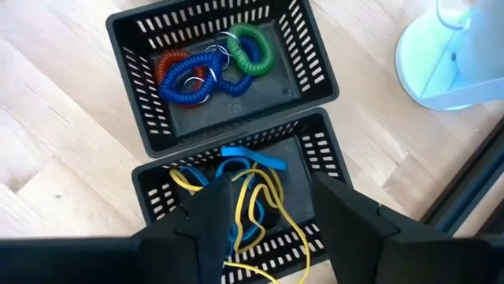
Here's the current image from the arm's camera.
**Question:** left or right of the jaws: the basket seen at (316, 146)
**Answer:** right

**Question:** Moving forward 50 millimeters along where it's aimed, does the hand stay short of the basket seen at (316, 146)?
**Answer:** Yes.

